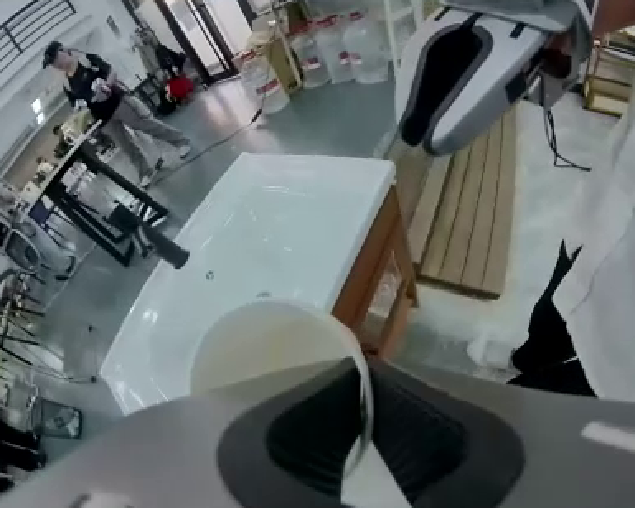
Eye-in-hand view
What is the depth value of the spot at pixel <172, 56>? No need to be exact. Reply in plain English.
The spot at pixel <172, 56> is at a depth of 2.9 metres.

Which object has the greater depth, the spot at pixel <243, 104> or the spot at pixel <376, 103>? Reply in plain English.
Between the spot at pixel <243, 104> and the spot at pixel <376, 103>, the more distant from the lens is the spot at pixel <243, 104>.

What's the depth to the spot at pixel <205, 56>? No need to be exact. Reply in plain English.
The estimated depth of the spot at pixel <205, 56> from the camera is 3.0 metres.

